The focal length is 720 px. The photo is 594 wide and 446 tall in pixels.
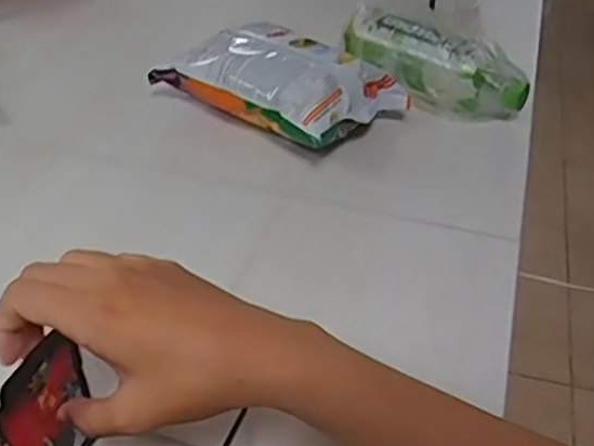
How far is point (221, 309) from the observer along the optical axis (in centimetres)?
35.6

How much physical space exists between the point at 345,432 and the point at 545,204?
133.9cm

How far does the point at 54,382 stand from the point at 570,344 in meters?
1.16

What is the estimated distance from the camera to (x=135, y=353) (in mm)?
341

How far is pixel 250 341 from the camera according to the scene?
13.62 inches

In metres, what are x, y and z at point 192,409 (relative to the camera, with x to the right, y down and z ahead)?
(-0.050, 0.090, 0.345)

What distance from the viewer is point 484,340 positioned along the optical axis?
53.1 cm

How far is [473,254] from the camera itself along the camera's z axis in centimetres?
57.7

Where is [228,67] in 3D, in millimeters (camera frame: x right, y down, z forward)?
(-62, -143, 671)

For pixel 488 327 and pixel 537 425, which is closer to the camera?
pixel 488 327

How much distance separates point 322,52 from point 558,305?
2.856 feet

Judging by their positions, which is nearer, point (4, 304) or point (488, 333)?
point (4, 304)

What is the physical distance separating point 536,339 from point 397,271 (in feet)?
2.84

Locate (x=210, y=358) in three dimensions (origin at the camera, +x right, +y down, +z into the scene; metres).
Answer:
(-0.041, 0.065, 0.342)

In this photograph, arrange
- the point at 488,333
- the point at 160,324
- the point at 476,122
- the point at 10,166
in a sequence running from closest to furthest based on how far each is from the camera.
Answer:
the point at 160,324
the point at 488,333
the point at 10,166
the point at 476,122

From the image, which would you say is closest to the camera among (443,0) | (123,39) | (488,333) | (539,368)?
(488,333)

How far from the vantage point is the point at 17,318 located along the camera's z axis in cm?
35.6

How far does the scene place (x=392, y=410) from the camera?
1.165ft

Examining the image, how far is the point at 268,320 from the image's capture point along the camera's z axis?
14.27 inches

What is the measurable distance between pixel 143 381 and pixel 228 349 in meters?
0.04

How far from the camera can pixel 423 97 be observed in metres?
0.72

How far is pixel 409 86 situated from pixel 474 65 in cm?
6.5

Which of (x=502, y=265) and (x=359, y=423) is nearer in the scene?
(x=359, y=423)
